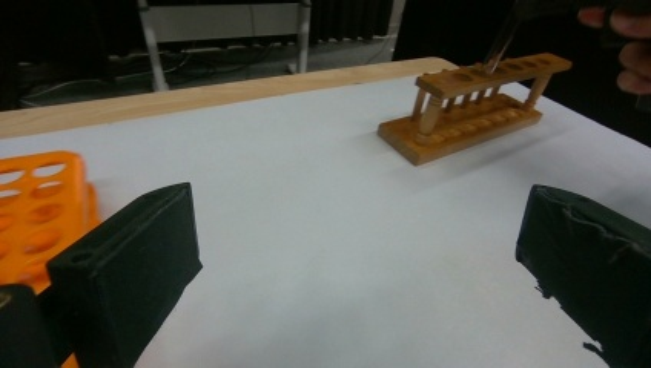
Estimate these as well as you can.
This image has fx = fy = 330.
Point (478, 218) is at a depth of thirty centimetres.
Point (403, 115) and point (413, 338) differ in depth, and the closer of them is point (413, 338).
Looking at point (581, 259) and point (375, 236), the one further back is point (375, 236).
By my estimate, point (134, 161) is thirty-one centimetres from the camera.
Measured point to point, point (375, 236) and point (478, 218) are ten centimetres apart.
Point (570, 223) sits seven centimetres from the camera.
